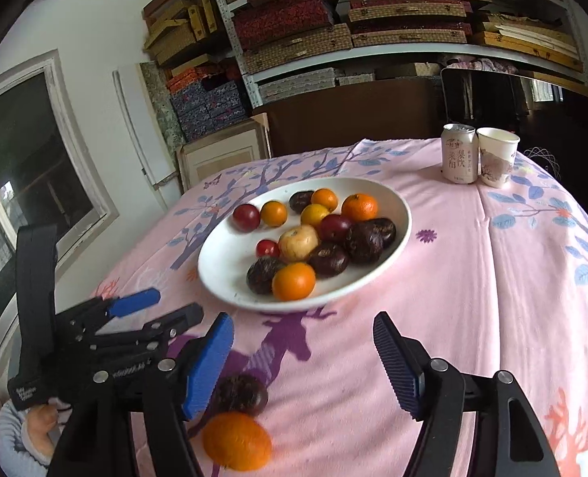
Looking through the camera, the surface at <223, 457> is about 98 millimetres away.
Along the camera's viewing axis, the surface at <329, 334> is 197 millimetres out.
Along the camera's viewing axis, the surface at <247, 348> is 208 millimetres out.
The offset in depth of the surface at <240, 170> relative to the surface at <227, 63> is -783 millimetres.
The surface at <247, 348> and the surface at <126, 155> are 1429 millimetres apart.
